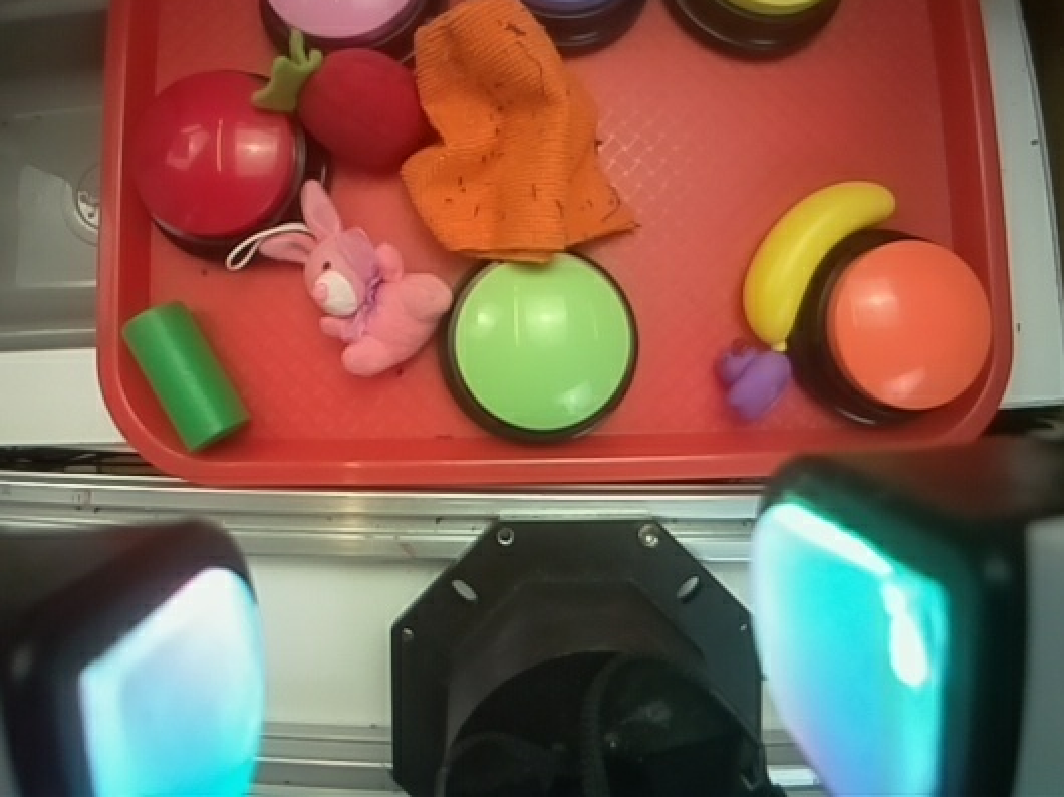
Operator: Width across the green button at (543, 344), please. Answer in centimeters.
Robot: 7.9 centimeters
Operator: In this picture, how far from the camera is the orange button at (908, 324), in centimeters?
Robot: 25.9 centimeters
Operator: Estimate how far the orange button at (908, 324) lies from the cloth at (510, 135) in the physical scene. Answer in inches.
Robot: 6.9 inches
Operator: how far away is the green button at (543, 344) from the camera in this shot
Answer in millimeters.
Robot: 261 millimeters
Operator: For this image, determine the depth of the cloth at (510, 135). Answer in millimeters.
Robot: 254 millimeters
